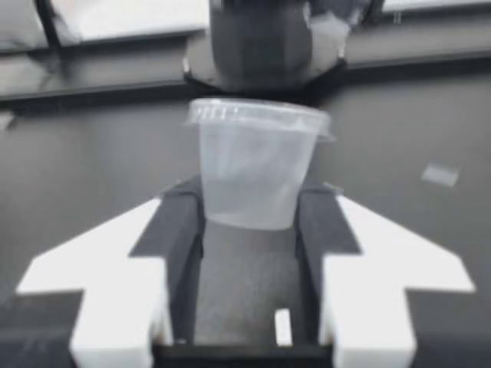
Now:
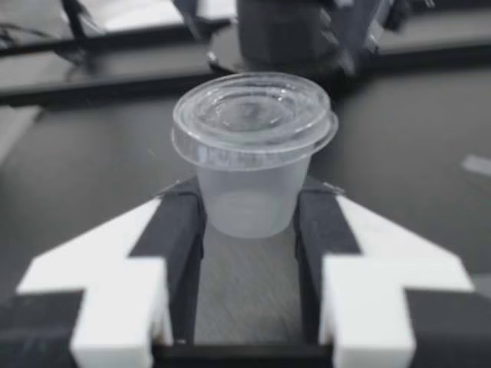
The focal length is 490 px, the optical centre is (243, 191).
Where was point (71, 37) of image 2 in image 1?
[46, 45]
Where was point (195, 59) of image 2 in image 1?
[168, 68]
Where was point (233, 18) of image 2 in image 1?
[206, 29]
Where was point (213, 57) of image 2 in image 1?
[187, 69]
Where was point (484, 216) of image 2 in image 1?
[442, 222]
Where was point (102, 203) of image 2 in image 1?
[76, 209]
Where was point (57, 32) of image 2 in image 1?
[31, 41]
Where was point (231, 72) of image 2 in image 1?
[206, 84]
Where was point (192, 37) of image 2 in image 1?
[165, 46]
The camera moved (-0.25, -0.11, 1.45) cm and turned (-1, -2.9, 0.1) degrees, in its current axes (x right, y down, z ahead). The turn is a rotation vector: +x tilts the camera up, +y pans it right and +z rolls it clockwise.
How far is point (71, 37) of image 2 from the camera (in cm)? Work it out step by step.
Match in image 1: (46, 45)
Lens distortion: small
With the camera's turn undone = (46, 45) rotated by (1, 2.9, -0.1) degrees = (73, 39)
Parallax in x = 73 − 71 = 2 px, too small to triangulate
Estimated depth ≈ 77.8 cm
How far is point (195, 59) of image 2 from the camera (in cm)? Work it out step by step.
Match in image 1: (168, 68)
Lens distortion: small
With the camera's turn undone = (168, 68) rotated by (1, 2.9, -0.1) degrees = (193, 60)
Parallax in x = 193 − 195 = -2 px, too small to triangulate
Estimated depth ≈ 67.4 cm
